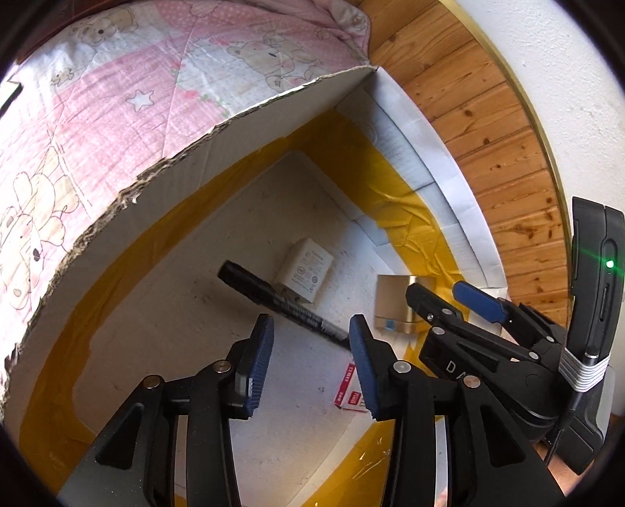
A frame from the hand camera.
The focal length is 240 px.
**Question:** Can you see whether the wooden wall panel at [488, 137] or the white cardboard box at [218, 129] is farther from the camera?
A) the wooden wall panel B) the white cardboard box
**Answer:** A

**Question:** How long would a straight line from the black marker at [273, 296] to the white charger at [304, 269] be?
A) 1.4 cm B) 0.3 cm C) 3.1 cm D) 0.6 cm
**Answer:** C

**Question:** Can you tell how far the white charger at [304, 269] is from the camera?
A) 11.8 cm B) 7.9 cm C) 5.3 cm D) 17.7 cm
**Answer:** D

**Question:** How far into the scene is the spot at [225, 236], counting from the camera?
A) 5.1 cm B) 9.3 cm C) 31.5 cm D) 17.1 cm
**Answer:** D

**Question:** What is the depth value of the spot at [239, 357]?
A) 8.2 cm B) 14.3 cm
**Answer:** A

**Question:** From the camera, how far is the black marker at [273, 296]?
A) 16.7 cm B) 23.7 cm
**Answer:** A

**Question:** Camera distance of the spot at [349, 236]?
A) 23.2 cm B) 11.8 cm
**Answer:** A

